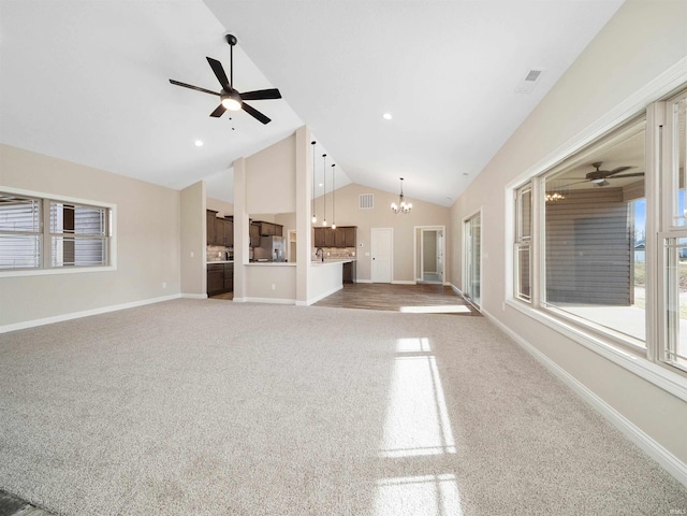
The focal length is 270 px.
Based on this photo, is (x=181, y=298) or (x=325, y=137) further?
(x=181, y=298)

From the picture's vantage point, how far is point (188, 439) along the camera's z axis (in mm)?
1695

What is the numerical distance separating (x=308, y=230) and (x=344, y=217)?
4.81m

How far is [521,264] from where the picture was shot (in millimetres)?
3730

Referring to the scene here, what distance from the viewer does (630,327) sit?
204 centimetres

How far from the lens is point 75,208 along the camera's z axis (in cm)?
514

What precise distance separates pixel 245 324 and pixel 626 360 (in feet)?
14.5

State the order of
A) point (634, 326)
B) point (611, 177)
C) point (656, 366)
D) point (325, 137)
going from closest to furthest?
1. point (656, 366)
2. point (634, 326)
3. point (611, 177)
4. point (325, 137)

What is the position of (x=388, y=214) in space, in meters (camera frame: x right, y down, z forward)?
(1.65, -1.61, 10.20)

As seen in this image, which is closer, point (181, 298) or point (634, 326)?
point (634, 326)

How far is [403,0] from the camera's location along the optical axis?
6.83 feet

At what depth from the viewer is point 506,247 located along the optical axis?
153 inches

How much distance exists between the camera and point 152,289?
649 centimetres

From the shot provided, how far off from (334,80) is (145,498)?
159 inches

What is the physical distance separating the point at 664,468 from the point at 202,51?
218 inches

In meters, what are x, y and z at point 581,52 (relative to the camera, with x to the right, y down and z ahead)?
(1.87, -1.62, 2.16)

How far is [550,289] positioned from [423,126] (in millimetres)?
2732

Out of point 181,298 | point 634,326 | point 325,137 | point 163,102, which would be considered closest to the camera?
point 634,326

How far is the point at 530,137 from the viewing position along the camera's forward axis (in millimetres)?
3086

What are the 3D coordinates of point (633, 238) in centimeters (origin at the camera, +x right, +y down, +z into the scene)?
(216, -15, 204)

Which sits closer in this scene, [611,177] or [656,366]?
[656,366]

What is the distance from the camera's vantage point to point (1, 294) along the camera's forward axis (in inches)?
160

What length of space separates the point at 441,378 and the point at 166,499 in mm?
2124
